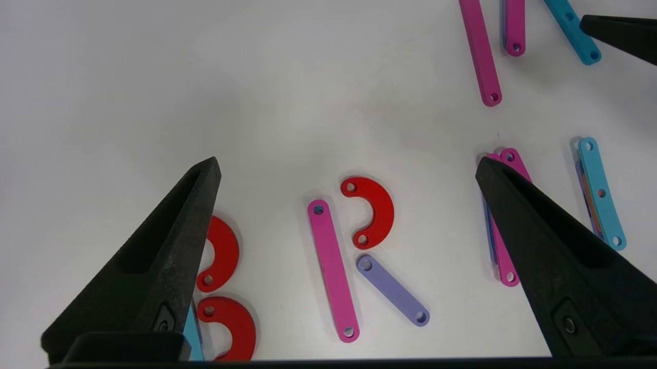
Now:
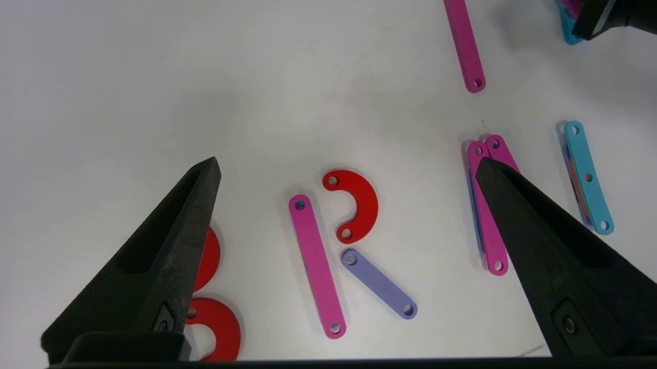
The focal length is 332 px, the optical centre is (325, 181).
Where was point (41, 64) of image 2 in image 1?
[76, 66]
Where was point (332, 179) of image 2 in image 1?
[350, 186]
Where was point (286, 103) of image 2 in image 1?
[308, 110]
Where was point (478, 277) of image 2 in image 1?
[490, 287]
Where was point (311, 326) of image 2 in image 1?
[325, 329]
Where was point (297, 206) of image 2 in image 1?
[316, 210]
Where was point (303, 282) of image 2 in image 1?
[318, 285]
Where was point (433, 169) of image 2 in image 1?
[449, 180]
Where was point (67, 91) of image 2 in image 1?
[99, 92]
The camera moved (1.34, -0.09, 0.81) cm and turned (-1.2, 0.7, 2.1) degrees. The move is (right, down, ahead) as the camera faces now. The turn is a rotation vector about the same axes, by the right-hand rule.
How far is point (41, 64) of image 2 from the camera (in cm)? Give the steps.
Match in image 1: (76, 66)
Lens distortion: small
Without the rotation = (76, 66) rotated by (1.2, -0.7, -2.1) degrees = (63, 66)
Shift in x = 63 - 41 = 22 px
Pixels from centre = 63 - 325 = -262 px
Depth = (focal length × move right - pixels from centre × move ahead) / shift = (332 × 1.34 - (-262) × 0.81) / 22 = (444.88 - (-212.22)) / 22 = 657.1 / 22 = 29.9 cm
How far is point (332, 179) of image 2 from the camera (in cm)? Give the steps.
Match in image 1: (350, 186)
Lens distortion: small
Without the rotation = (350, 186) rotated by (1.2, -0.7, -2.1) degrees = (346, 178)
Shift in x = 346 - 332 = 14 px
Pixels from centre = 346 - 325 = 21 px
Depth = (focal length × move right - pixels from centre × move ahead) / shift = (332 × 1.34 - 21 × 0.81) / 14 = (444.88 - 17.01) / 14 = 427.87 / 14 = 30.6 cm
